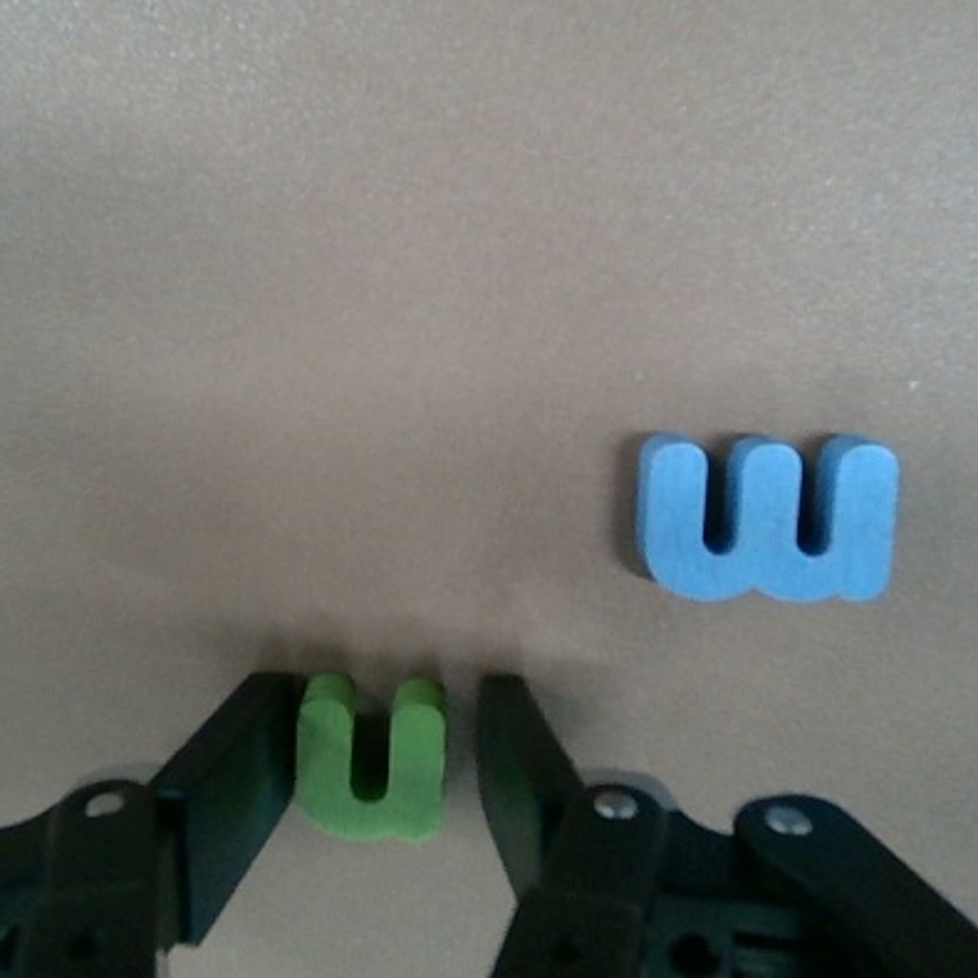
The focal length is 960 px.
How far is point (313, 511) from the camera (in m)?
0.147
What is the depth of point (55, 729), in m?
0.154
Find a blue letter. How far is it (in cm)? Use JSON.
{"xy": [768, 518], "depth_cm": 13.9}
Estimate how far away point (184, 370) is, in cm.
14.4
